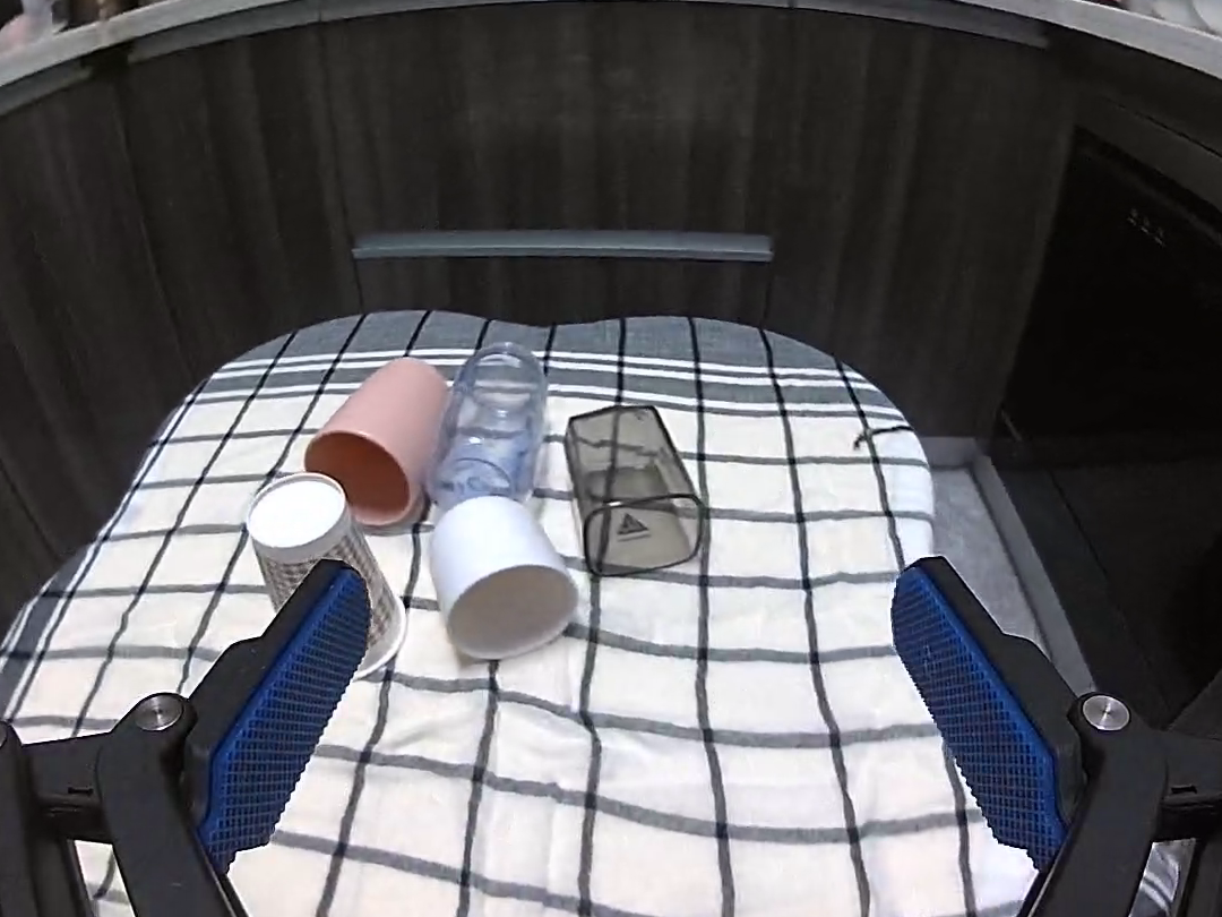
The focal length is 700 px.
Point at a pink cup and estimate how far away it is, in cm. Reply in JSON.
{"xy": [383, 440], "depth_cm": 38.4}
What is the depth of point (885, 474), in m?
0.46
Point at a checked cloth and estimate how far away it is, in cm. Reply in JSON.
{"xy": [643, 739], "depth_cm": 29.9}
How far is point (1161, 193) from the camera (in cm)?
58.6
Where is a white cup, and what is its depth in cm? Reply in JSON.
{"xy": [502, 577], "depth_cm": 31.0}
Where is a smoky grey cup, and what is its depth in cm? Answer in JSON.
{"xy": [635, 489], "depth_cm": 37.2}
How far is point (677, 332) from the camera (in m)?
0.61
